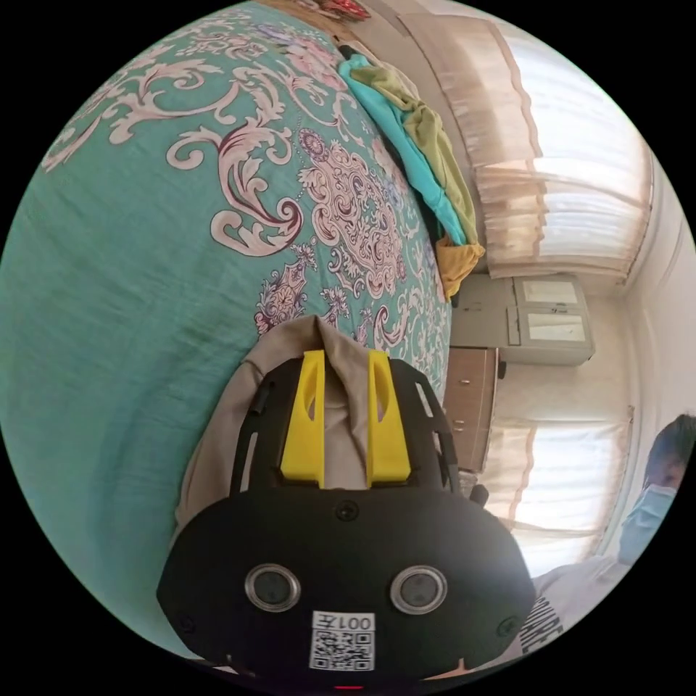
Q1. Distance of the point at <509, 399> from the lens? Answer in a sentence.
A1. From the lens, the point at <509, 399> is about 1.955m away.

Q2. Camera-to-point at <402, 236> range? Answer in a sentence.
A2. The camera sees the point at <402, 236> at a depth of 0.337m.

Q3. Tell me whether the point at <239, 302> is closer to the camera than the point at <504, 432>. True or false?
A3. true

